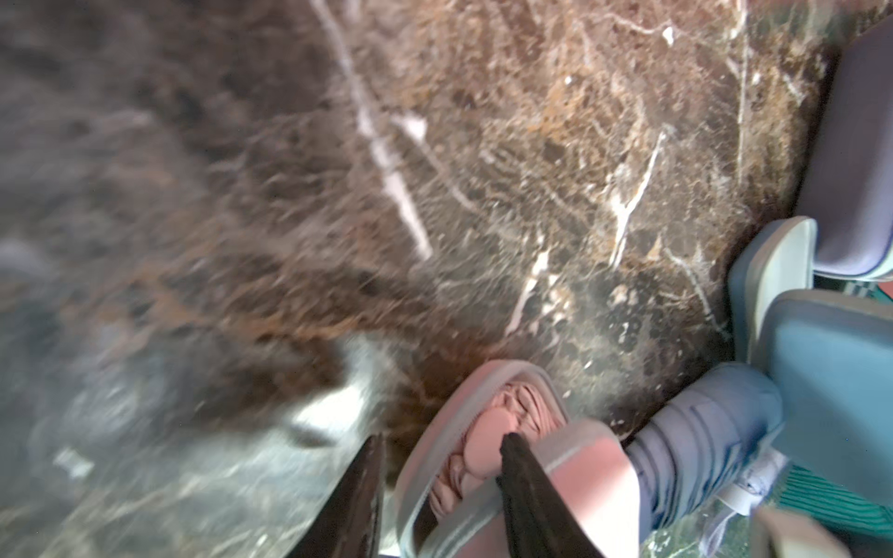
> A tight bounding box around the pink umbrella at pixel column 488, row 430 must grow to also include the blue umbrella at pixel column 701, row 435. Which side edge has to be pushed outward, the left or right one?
right
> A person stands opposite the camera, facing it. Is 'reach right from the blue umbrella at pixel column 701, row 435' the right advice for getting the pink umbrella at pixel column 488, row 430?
yes
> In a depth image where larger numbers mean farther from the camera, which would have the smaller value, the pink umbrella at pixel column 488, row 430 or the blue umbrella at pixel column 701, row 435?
the pink umbrella
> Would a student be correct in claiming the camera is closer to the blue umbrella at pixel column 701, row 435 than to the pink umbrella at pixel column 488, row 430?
no
